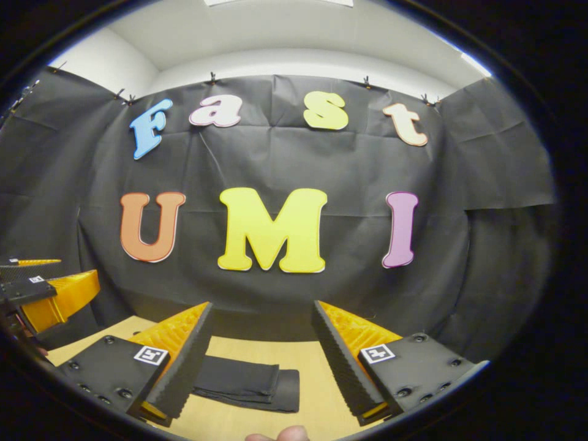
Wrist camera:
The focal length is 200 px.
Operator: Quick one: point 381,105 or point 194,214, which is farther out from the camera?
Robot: Point 381,105
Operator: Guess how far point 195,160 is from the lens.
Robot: About 0.694 m
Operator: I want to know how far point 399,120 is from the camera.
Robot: About 0.784 m
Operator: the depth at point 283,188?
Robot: About 0.692 m
